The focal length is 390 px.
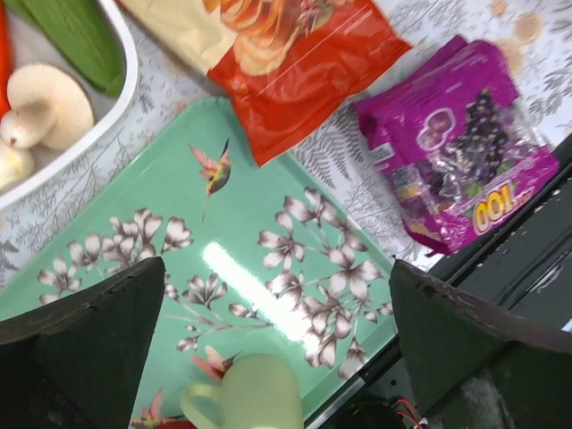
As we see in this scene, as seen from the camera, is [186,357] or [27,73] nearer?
[27,73]

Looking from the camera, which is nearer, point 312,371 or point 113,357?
point 113,357

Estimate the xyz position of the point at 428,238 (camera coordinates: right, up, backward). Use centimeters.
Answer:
(13.3, -2.2, -36.1)

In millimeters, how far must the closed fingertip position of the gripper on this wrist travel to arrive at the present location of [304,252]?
248

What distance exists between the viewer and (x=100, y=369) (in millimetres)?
96

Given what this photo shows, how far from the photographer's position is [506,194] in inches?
13.47

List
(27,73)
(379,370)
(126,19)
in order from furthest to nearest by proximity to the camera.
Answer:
(379,370)
(126,19)
(27,73)

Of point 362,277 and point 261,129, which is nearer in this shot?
point 261,129

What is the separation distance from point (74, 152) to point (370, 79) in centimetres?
27.5

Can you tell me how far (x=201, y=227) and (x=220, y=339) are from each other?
0.386 ft

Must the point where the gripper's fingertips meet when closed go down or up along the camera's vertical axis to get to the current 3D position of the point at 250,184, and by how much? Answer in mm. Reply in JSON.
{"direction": "up", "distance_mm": 50}

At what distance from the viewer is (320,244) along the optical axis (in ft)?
1.299

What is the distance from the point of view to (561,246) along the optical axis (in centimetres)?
41.9

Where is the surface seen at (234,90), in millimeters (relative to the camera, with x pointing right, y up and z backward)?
(-45, 109, -339)

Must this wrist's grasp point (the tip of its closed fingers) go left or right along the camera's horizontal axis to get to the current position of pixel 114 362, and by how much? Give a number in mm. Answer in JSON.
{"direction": "left", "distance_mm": 43}

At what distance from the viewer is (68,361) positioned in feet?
0.268

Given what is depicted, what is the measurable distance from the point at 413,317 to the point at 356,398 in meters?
0.336

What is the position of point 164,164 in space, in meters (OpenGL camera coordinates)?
(-0.120, 0.050, -0.378)

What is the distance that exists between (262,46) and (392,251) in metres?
0.241

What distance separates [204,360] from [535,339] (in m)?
0.371

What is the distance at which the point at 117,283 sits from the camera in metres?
0.111

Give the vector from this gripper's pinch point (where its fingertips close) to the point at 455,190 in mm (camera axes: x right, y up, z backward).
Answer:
(148, 40, -177)

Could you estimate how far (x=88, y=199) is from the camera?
37.9 centimetres

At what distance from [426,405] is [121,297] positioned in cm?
9.3

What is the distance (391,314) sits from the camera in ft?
1.337

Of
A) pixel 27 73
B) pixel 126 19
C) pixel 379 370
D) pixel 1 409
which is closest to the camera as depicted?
pixel 1 409

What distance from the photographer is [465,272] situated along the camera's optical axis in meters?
0.418
